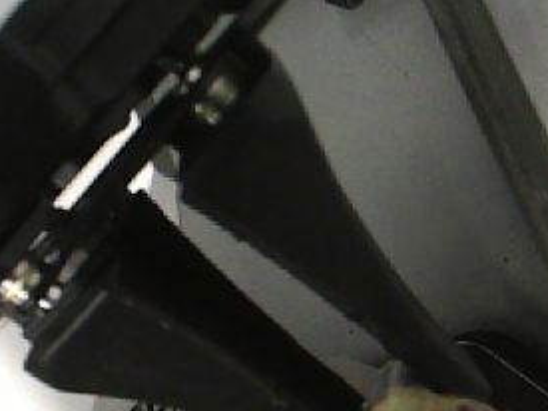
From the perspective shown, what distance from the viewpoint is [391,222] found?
125.9 centimetres

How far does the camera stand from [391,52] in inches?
50.60

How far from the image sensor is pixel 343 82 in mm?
1333

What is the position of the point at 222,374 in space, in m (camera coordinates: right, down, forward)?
(-0.009, 0.028, 0.159)

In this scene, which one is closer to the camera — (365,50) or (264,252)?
(264,252)

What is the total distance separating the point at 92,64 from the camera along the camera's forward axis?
13.2 centimetres

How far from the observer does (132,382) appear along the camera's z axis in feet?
0.517

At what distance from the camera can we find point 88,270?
0.149 m

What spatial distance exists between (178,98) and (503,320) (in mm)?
1049

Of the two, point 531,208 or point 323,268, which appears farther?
point 531,208

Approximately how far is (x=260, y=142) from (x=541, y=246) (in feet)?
0.450

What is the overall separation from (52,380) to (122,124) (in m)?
0.044

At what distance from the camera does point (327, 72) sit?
1353 millimetres

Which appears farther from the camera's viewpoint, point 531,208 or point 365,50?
point 365,50

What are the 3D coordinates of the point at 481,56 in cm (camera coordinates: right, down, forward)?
(5.7, -4.1, 27.1)

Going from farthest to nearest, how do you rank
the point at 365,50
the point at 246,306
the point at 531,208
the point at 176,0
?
the point at 365,50 > the point at 531,208 > the point at 246,306 > the point at 176,0

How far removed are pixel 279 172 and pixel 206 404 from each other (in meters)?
0.045

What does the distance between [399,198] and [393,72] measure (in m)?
0.166

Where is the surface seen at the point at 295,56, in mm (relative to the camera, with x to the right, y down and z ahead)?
(31, -209, 1392)

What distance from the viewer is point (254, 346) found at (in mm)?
162

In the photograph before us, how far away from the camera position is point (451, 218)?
120.0cm

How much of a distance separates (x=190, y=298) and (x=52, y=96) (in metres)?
0.042

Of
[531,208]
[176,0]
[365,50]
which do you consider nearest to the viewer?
[176,0]
